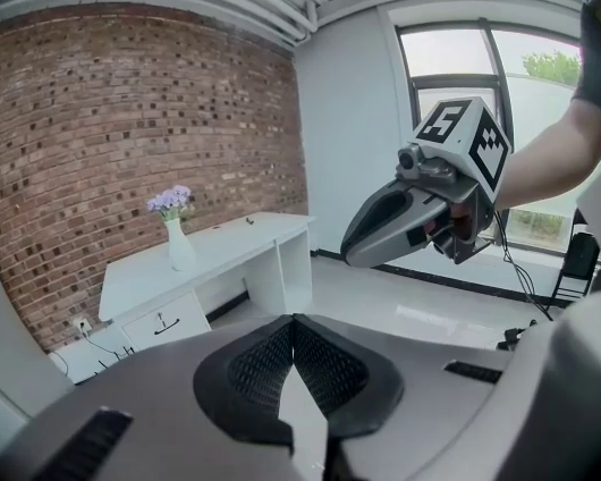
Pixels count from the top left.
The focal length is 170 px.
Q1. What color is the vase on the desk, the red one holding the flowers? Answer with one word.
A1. White

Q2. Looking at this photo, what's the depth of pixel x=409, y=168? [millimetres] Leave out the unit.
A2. 159

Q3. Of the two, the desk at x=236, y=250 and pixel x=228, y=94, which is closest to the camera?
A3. desk at x=236, y=250

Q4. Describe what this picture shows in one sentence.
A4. A gripper's camera looks out over a room with a brick wall, a white desk holding a vase of purple flowers, and a person's arm with another handheld gripper that has black-and-white markers on it.

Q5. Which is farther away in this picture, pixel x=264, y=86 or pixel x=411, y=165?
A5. pixel x=264, y=86

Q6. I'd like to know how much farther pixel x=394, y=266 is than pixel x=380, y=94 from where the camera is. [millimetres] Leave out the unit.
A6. 524

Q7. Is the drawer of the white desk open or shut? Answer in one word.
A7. Shut

